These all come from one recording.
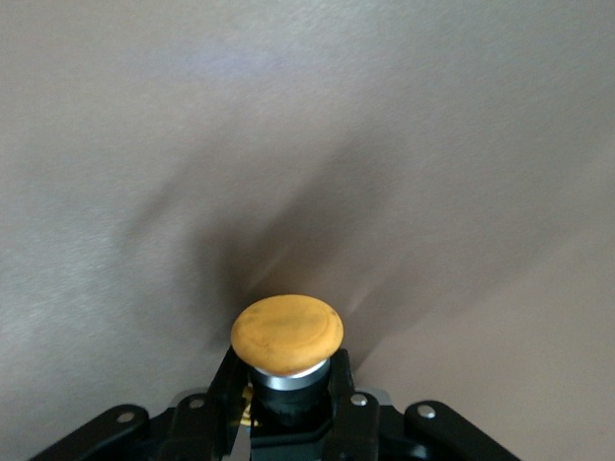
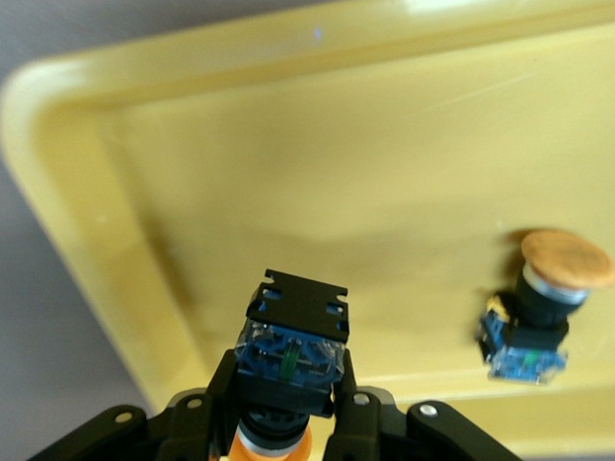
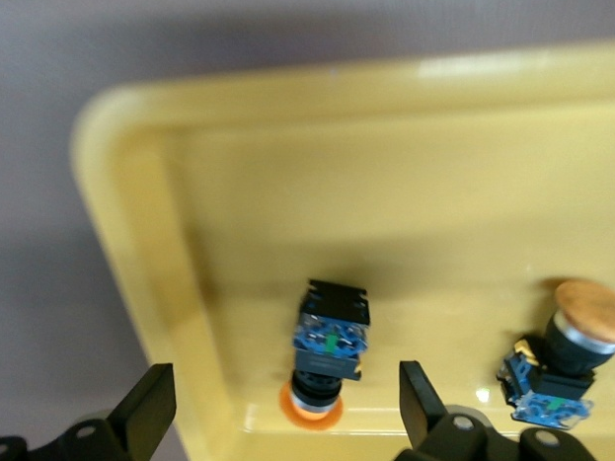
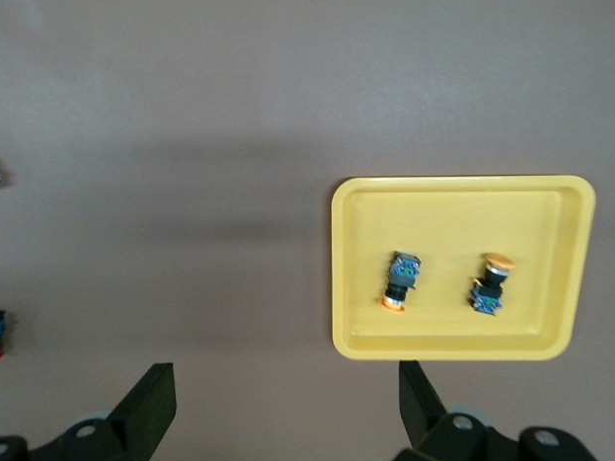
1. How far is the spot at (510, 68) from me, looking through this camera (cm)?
46.2
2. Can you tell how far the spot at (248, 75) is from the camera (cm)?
48.2
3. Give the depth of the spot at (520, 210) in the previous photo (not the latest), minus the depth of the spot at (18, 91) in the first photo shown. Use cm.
6.3
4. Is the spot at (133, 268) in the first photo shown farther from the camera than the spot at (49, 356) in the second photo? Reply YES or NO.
NO
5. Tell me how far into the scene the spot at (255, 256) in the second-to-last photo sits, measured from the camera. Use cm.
20.7
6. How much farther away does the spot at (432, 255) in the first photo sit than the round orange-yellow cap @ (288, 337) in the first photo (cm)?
2.5
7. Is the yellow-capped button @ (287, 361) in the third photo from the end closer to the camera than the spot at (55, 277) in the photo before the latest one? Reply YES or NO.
YES
